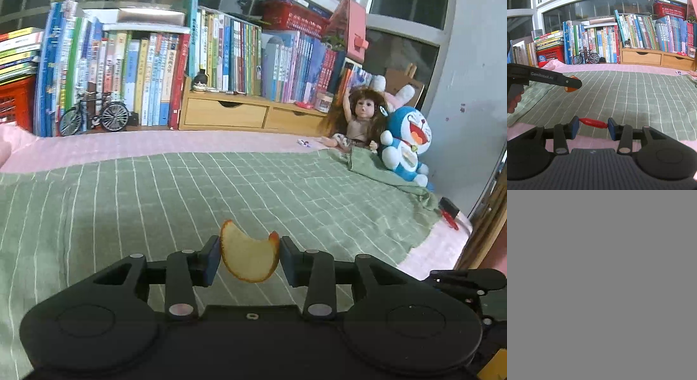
Question: Camera distance of the thin red scrap at pixel column 594, row 124? In meters, please.
Answer: 0.132 meters

Question: Camera distance of the apple slice at pixel column 569, row 89? In meters, please.
Answer: 0.211 meters

Question: Camera distance of pixel column 561, row 4? In meters, please.
Answer: 0.615 meters

Question: Camera distance of pixel column 633, row 91? In meters, please.
Answer: 0.327 meters

